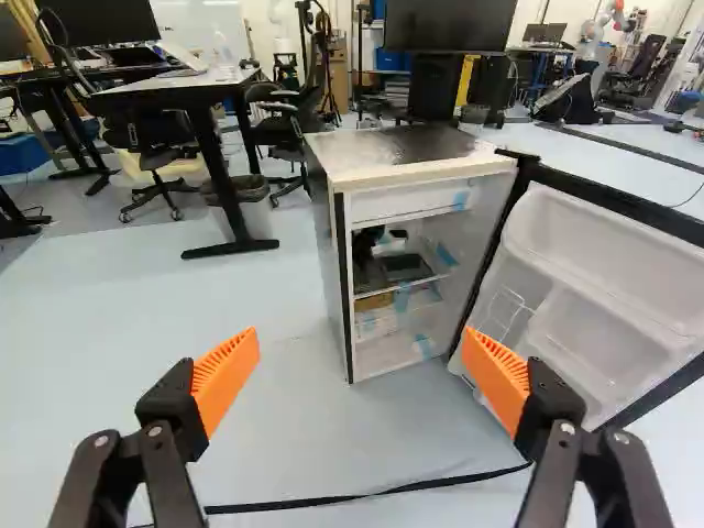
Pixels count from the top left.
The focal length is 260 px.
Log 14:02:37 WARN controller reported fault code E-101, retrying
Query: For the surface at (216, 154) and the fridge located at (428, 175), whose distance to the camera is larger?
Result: surface at (216, 154)
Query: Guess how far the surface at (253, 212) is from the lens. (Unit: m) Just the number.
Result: 1.54
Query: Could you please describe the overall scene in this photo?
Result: A small fridge stands open on a pale floor in what looks like a workshop or lab, with a few items on its shelves. Two orange-tipped gripper fingers reach in from the bottom of the view. Desks, office chairs and monitors fill the background.
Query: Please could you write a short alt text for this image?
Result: A gripper with orange fingers faces an open mini fridge in a cluttered workspace.
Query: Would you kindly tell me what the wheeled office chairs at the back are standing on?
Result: The floor
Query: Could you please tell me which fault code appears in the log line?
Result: E-101
